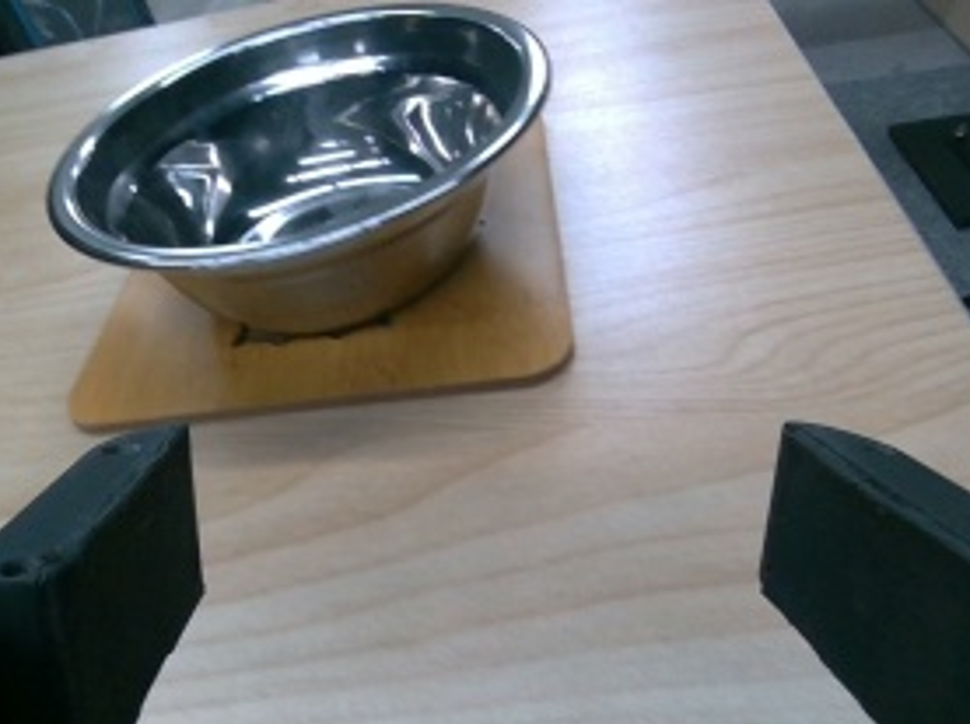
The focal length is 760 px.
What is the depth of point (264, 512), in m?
0.18
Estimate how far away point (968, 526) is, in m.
0.07
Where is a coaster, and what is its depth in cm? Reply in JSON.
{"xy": [477, 337], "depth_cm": 19.6}
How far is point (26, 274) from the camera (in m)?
0.28
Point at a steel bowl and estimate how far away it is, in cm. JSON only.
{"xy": [274, 180], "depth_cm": 25.3}
